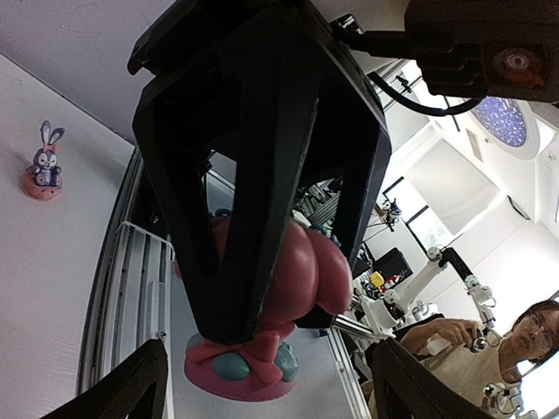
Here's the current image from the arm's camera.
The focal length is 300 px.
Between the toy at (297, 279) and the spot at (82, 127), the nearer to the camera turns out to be the toy at (297, 279).
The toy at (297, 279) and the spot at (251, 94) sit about five centimetres from each other.
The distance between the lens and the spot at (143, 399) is eight centimetres.
